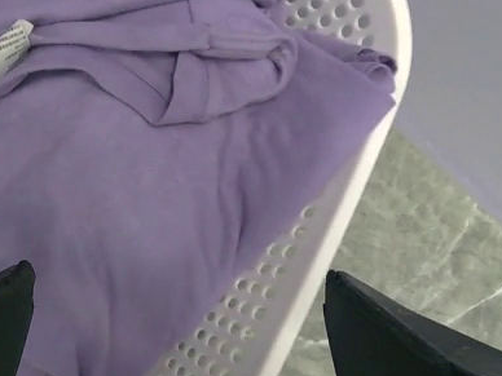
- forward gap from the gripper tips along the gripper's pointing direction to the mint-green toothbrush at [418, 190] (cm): not in frame
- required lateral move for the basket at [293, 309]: right
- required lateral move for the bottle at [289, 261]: not in this picture
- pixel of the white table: not found
